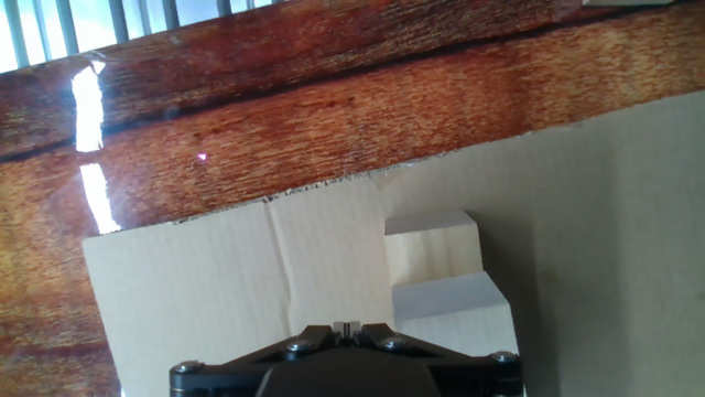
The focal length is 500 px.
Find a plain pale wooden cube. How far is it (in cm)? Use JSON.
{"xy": [432, 242], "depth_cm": 31.0}
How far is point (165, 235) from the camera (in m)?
0.383
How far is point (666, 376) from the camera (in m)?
0.374
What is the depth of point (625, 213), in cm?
36.2
